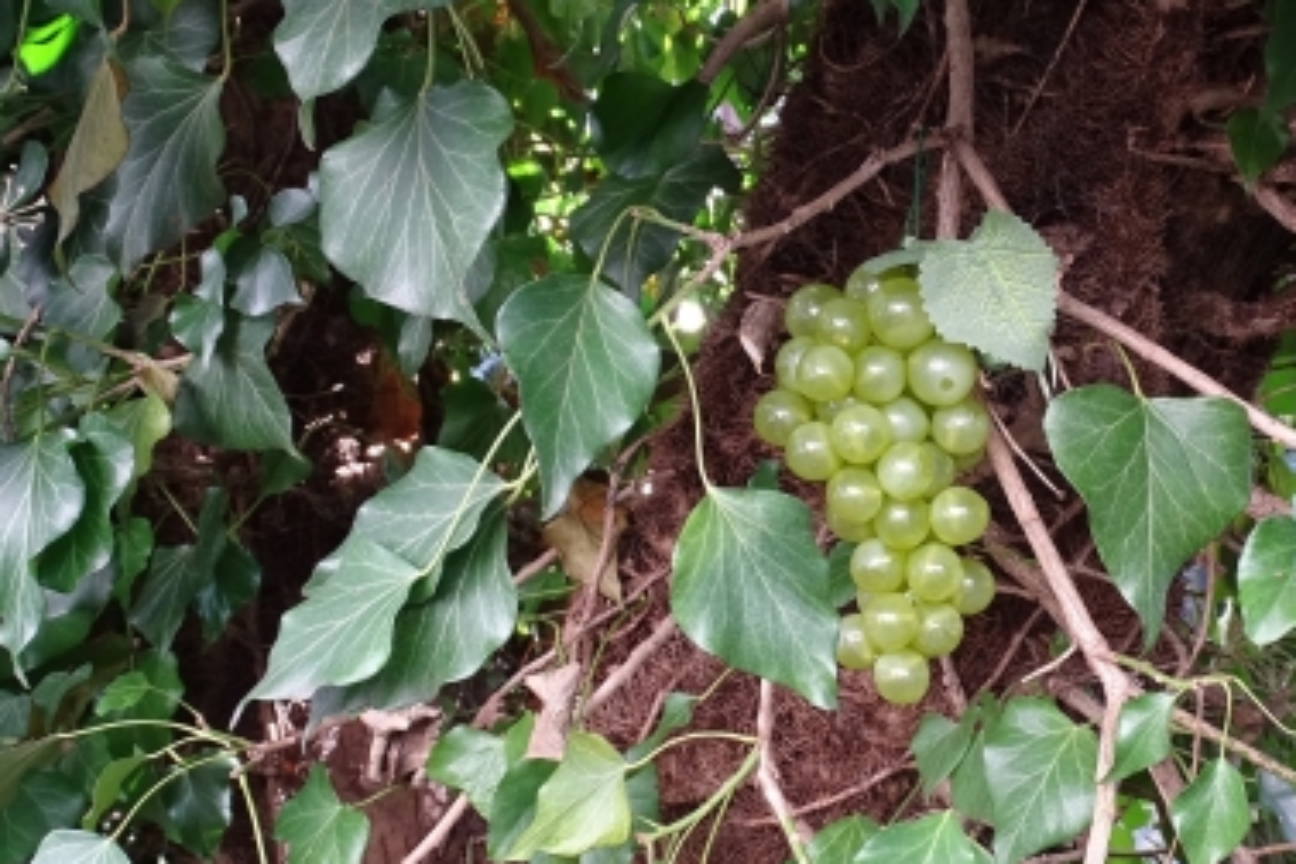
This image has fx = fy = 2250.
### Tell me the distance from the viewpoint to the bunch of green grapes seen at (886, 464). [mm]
~798 mm

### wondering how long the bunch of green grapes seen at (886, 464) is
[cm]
~15.3 cm

